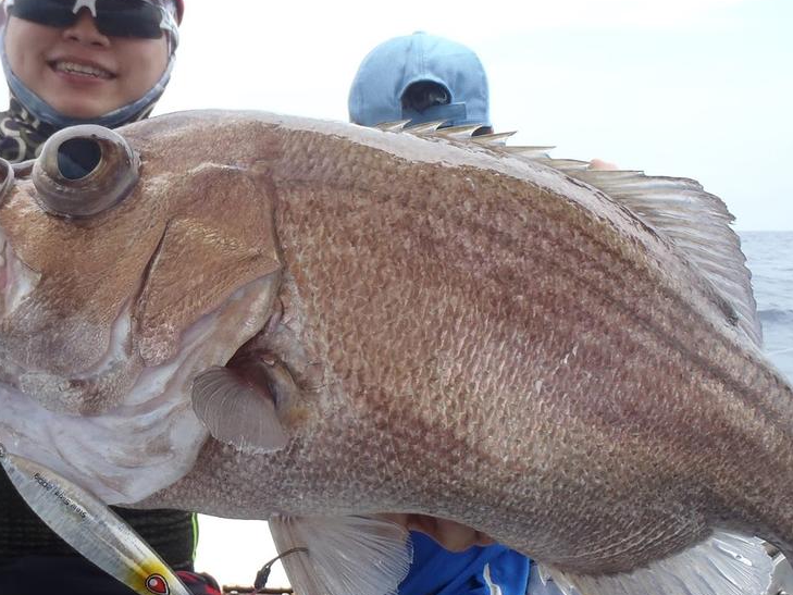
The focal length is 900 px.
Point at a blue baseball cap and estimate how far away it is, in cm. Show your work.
Position in the image: (413, 71)
Edges: (352, 83), (486, 83)
Size in the image = 486 - 352 = 134 px
Actual size ≈ 17.0 cm
Depth = focal length × actual size / size in the image = 900 × 17.0 / 134 = 114.2 cm
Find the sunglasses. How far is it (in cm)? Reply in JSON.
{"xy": [99, 5], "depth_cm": 75.7}
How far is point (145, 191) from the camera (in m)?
0.465
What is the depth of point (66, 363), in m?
0.448
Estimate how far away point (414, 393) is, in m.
0.477
